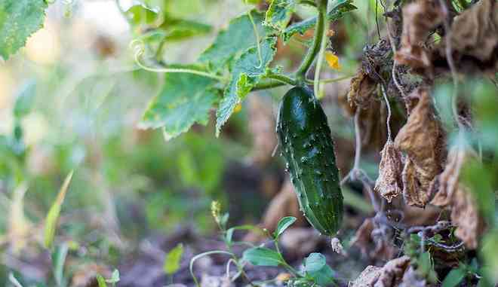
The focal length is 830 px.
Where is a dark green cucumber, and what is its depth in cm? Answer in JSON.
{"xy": [310, 159], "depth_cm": 57.2}
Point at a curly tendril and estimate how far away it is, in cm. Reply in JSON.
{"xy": [139, 59], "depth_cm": 68.3}
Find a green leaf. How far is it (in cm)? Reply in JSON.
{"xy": [244, 78], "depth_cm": 54.8}
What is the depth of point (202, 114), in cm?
66.8
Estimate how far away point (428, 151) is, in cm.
51.1
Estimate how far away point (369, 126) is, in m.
0.680
